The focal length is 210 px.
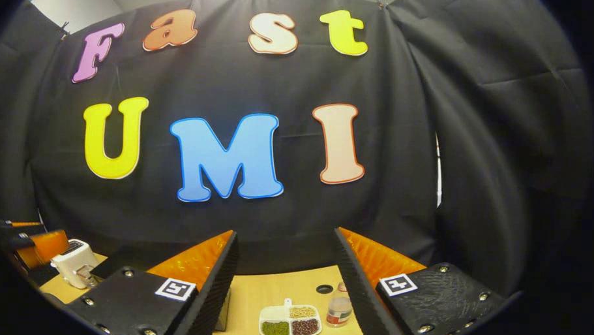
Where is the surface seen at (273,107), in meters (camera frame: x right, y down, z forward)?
(-0.070, -0.205, 0.604)

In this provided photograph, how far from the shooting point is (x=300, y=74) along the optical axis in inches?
24.05

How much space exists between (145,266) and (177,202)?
365mm

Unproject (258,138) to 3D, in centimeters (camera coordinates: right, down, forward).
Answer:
(-11.3, -9.8, 60.2)

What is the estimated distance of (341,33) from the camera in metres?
0.625

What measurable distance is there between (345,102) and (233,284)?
788 millimetres

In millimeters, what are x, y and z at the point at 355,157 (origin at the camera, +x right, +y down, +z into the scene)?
(194, -36, 674)

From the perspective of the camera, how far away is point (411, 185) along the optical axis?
673 mm

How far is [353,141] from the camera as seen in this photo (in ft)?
2.199

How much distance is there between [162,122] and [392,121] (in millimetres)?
764

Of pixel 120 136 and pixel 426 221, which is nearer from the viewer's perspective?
pixel 120 136

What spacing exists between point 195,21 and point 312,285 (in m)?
1.100

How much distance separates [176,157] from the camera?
0.546 meters

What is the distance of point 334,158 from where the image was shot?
65.8 cm

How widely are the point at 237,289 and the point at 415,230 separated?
67.8cm

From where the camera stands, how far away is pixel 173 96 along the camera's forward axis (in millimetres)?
520

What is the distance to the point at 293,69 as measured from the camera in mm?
605

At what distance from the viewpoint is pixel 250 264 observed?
24.92 inches

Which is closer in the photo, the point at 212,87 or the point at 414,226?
the point at 212,87

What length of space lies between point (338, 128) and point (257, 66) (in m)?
0.345

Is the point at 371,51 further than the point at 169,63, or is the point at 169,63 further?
the point at 371,51
